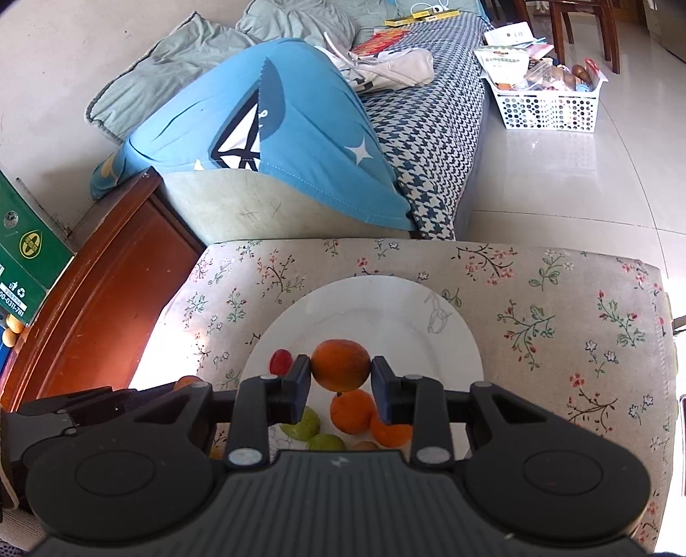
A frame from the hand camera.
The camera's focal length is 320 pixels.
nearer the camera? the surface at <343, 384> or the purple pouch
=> Not in view.
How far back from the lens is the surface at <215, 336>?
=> 331 millimetres.
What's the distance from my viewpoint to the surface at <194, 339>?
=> 345 millimetres.
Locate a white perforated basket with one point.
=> <549, 103>
